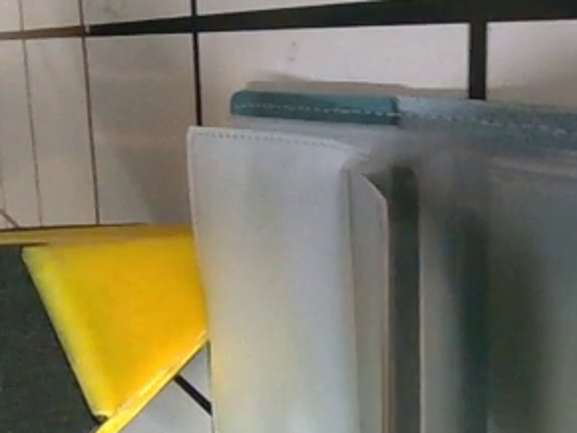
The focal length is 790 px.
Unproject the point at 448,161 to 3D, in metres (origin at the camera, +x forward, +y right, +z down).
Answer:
(0.113, 0.023, -0.008)

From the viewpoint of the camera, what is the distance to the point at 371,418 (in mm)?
134

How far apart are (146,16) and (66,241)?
0.08m

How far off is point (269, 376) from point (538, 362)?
0.07 m

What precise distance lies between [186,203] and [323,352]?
78 mm

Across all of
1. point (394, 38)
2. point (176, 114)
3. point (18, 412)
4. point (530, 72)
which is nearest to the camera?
point (530, 72)

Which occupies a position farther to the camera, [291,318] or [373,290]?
[291,318]

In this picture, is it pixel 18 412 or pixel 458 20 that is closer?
pixel 458 20

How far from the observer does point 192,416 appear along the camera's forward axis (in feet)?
0.74

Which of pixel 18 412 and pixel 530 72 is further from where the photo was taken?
pixel 18 412

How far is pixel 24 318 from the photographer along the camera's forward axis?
0.15 m

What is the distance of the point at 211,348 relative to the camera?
0.18 m

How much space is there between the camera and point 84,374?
0.15 meters

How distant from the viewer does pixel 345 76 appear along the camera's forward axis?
134 millimetres

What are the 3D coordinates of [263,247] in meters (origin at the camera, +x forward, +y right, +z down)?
(0.158, -0.005, 0.006)

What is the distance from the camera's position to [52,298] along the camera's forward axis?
5.84 inches

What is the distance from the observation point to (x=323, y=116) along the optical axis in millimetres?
142

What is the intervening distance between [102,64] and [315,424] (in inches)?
6.07

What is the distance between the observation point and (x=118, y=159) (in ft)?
0.84

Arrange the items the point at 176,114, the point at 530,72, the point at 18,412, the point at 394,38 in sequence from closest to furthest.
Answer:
the point at 530,72 < the point at 394,38 < the point at 18,412 < the point at 176,114

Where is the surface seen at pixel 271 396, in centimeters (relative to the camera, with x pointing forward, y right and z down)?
(16.3, -0.3, 3.7)

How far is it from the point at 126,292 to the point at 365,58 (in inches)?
2.60
